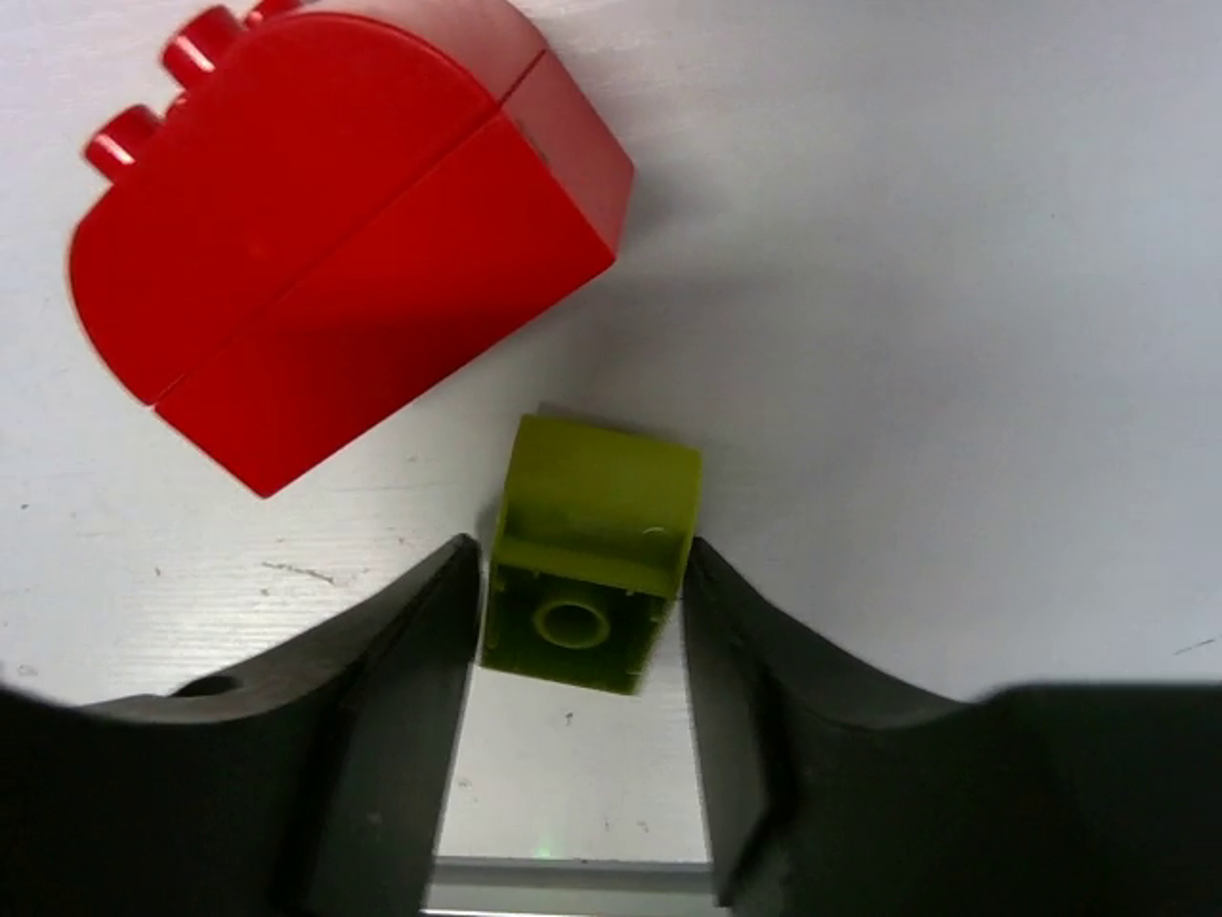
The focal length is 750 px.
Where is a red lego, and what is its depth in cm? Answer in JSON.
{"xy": [375, 182], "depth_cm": 7.5}
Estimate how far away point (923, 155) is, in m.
0.100
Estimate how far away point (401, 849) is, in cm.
9.6
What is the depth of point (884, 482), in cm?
13.6
